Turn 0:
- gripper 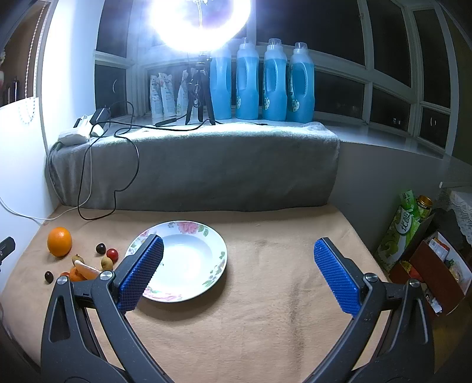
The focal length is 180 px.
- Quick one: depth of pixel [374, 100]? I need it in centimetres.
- around 96.0 centimetres
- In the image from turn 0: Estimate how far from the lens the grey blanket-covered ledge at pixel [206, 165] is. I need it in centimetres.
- around 37.2 centimetres
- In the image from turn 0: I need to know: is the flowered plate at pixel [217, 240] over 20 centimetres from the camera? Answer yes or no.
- yes
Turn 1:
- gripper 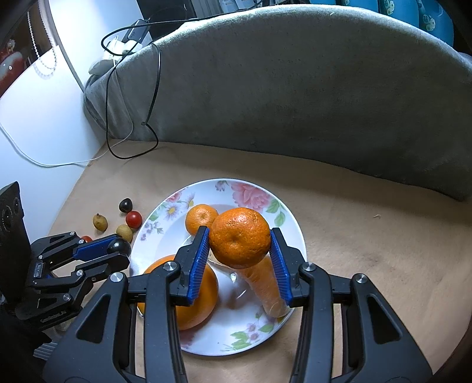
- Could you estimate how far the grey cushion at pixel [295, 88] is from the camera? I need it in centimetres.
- around 15.4 centimetres
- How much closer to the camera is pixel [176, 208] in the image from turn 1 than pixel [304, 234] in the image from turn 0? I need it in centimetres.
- 14.1 centimetres
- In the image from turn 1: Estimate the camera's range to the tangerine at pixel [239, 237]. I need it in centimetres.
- around 10.1 centimetres
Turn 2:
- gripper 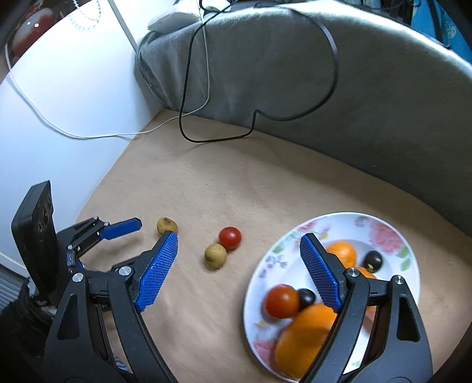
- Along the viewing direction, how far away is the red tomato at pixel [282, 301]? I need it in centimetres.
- around 12.3 centimetres
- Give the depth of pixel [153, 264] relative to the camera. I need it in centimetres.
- around 7.6 centimetres
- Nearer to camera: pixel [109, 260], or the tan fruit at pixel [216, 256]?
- the tan fruit at pixel [216, 256]
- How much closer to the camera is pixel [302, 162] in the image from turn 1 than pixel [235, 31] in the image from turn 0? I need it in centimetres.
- 11.7 centimetres
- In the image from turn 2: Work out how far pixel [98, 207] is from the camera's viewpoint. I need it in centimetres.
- around 30.0 centimetres
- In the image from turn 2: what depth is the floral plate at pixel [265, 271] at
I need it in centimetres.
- around 15.3 centimetres
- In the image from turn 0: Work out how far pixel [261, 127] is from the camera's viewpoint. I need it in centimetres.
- around 37.1 centimetres
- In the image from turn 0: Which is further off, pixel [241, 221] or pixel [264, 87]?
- pixel [264, 87]
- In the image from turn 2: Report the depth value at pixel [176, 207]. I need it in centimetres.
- around 25.0 centimetres
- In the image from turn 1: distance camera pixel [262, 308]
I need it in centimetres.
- around 12.3 centimetres
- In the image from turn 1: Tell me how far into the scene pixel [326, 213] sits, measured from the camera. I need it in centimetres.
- around 17.4 centimetres
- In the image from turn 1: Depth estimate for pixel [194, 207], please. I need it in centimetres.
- around 18.3 centimetres
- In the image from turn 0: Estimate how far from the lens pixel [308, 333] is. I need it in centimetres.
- around 16.5 centimetres
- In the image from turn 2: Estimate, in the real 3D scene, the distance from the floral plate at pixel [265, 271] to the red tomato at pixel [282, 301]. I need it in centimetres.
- around 3.5 centimetres
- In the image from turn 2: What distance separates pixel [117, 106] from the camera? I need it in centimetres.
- around 31.4 centimetres
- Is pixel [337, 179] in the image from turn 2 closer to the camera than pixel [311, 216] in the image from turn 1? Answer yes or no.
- no
